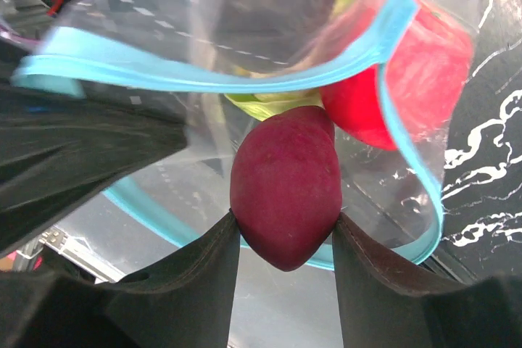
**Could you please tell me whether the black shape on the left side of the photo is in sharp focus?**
No, the black shape on the left looks blurry.

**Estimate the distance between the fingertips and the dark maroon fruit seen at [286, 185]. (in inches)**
1.3

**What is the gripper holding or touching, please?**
A dark red, rounded fruit-like object

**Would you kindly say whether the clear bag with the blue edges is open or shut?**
The clear bag is open.

